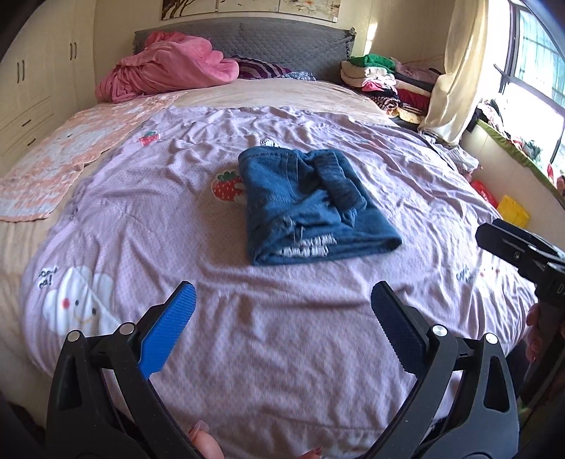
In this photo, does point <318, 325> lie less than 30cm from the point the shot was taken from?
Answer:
yes
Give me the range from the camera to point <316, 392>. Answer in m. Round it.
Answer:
0.14m
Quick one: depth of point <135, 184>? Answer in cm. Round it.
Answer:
29cm
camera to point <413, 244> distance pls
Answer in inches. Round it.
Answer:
10in
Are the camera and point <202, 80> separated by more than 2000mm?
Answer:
no
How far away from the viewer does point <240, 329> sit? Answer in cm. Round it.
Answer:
17cm
